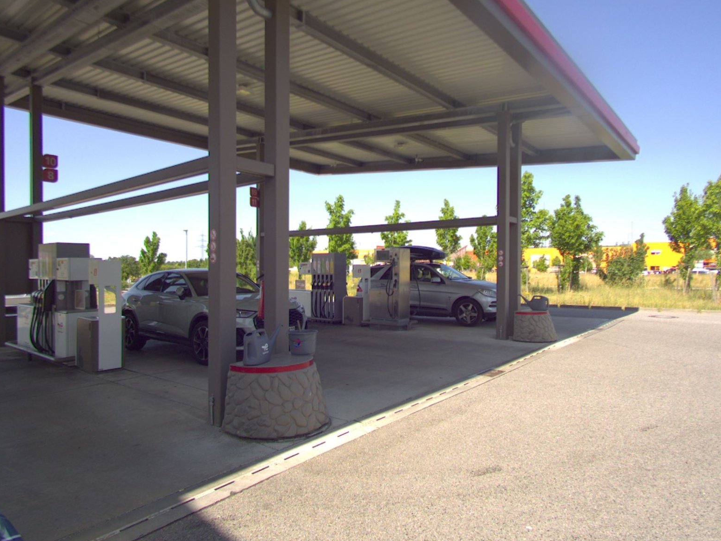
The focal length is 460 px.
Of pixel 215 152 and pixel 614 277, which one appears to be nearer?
pixel 215 152

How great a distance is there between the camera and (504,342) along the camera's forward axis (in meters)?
9.40

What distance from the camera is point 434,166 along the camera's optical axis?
1717 cm

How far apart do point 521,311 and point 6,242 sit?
10.9 m

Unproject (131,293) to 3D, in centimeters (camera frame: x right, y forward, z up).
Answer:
(-448, 891, -44)

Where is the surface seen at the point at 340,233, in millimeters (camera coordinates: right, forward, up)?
(-573, 13483, 1049)

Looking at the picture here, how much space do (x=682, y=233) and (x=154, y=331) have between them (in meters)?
26.6

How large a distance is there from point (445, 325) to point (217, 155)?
957cm

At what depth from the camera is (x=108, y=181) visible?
572 cm

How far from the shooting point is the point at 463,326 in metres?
12.4

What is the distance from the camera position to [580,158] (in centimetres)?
1415

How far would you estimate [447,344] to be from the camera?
30.3ft

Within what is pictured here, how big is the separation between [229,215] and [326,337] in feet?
21.2

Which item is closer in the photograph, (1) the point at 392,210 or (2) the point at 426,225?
(2) the point at 426,225

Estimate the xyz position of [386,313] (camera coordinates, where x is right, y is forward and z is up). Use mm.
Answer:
(638, 11887, -1060)

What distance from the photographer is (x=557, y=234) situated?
25.9 meters

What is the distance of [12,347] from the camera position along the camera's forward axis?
8258mm

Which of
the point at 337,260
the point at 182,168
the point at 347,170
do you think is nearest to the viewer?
the point at 182,168

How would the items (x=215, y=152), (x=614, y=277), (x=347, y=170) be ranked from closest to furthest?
1. (x=215, y=152)
2. (x=347, y=170)
3. (x=614, y=277)

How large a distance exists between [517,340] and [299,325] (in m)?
6.19

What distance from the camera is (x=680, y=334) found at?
10337 mm

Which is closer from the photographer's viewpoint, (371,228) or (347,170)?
(371,228)

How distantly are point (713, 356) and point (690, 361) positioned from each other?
843 millimetres
